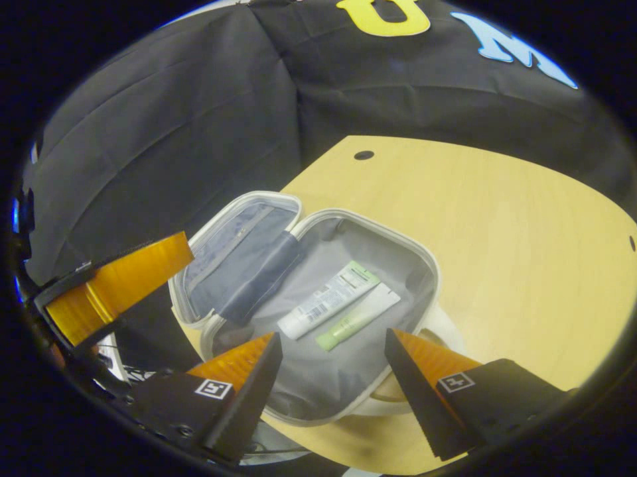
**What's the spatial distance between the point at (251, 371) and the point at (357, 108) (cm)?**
93.3 cm

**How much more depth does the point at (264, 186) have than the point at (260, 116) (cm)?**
22.1 cm

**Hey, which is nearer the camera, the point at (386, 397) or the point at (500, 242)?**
the point at (386, 397)

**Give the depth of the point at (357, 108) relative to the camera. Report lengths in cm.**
69.8 cm

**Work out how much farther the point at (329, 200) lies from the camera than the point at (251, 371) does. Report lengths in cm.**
34.2 cm

